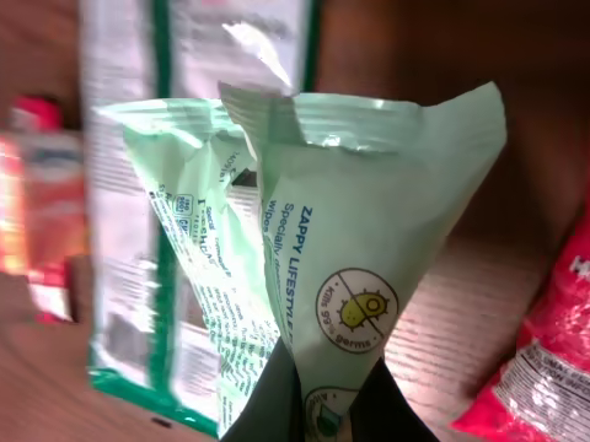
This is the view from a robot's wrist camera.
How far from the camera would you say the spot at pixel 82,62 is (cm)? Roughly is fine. 24 centimetres.
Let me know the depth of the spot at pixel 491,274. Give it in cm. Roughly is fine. 17 centimetres.
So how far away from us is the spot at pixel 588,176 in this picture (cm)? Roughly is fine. 15 centimetres.
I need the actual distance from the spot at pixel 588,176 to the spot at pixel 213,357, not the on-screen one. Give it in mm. 201 millimetres.
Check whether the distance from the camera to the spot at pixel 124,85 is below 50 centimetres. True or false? True.
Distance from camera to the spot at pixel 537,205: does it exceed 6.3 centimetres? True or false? True.
